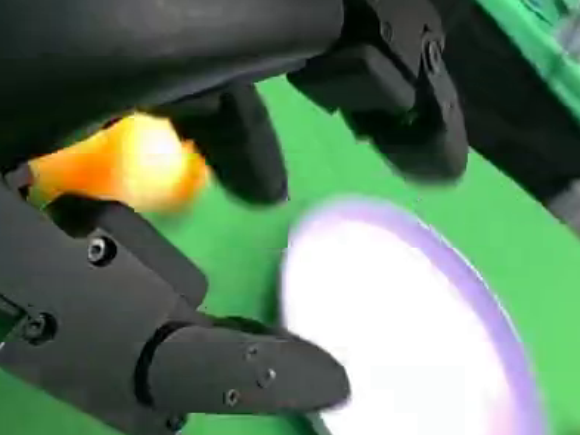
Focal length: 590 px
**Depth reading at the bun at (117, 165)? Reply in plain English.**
The camera is 24.9 cm from the bun at (117, 165).

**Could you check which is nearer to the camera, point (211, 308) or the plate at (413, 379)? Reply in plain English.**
point (211, 308)

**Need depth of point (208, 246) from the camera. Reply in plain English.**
About 30.1 cm.

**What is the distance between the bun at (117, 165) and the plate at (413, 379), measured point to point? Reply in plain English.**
Close to 20.0 cm.

